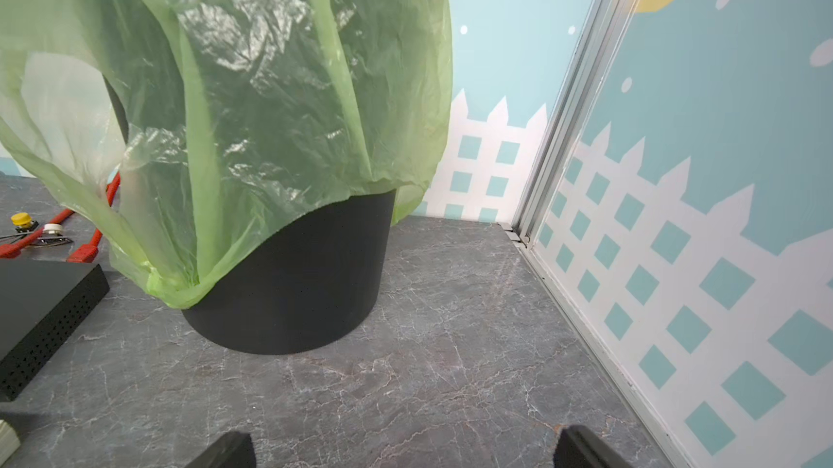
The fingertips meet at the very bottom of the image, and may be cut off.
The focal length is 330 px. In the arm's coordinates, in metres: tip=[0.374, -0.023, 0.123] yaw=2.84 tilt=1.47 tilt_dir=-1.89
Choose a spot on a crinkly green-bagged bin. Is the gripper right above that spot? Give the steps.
Crinkly green-bagged bin: pixel (283, 91)
Where the gripper would land: below the image
Gap right in the image ≈ -0.061 m
Gap up in the image ≈ 0.092 m
Image right, in the arm's axes = (cos(yaw), sin(yaw)) = (cos(2.84), sin(2.84)) = (-0.955, 0.297)
Image up, in the arm's axes = (-sin(yaw), cos(yaw)) = (-0.297, -0.955)
Move = gap right · image right + gap up · image up = -0.061 · (-0.955, 0.297) + 0.092 · (-0.297, -0.955) = (0.031, -0.106) m
Target = tip + move = (0.374, -0.023) + (0.031, -0.106) = (0.405, -0.129) m
Distance to move = √(0.031² + (-0.106)²) = 0.110 m
Lined up (within 0.02 m)? 0.110 ≥ 0.02, so no
